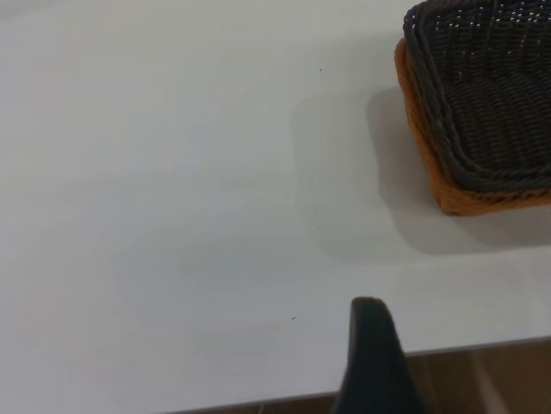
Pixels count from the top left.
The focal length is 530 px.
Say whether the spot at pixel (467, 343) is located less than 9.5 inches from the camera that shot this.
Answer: no
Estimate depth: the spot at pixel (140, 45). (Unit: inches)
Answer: 24.2
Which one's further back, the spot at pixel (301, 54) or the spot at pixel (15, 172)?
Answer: spot at pixel (301, 54)
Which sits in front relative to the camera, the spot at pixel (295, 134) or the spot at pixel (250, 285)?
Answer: spot at pixel (250, 285)
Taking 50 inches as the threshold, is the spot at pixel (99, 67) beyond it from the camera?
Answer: no
